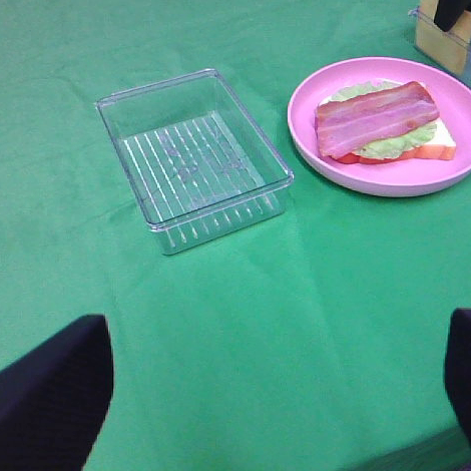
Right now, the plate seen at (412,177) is 16.0 in from the gripper tips.
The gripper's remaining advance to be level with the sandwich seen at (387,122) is 15.9 in.
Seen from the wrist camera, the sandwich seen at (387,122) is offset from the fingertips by 4.7 in to the right.
